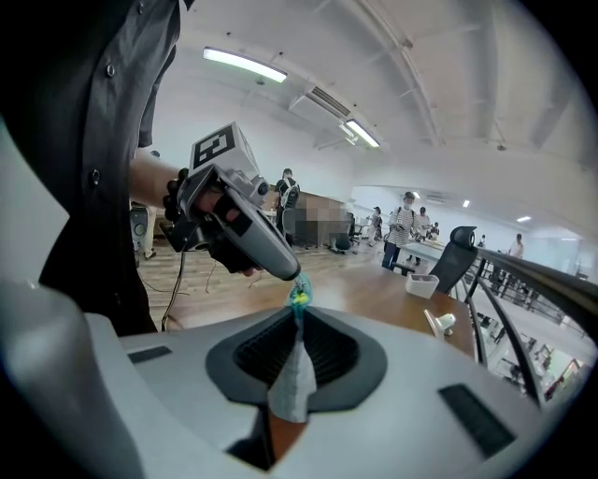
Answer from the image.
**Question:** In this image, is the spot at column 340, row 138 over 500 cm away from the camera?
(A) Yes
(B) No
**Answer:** (B) No

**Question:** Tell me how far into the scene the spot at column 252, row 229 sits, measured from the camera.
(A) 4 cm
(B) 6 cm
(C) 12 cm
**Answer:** (C) 12 cm

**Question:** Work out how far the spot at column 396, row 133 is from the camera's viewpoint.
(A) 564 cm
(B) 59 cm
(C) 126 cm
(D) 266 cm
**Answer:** (D) 266 cm

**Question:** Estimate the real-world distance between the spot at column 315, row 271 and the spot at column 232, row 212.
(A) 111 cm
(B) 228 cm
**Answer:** (B) 228 cm

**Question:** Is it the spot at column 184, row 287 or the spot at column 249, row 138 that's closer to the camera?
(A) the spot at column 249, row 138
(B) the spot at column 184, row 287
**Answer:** (B) the spot at column 184, row 287

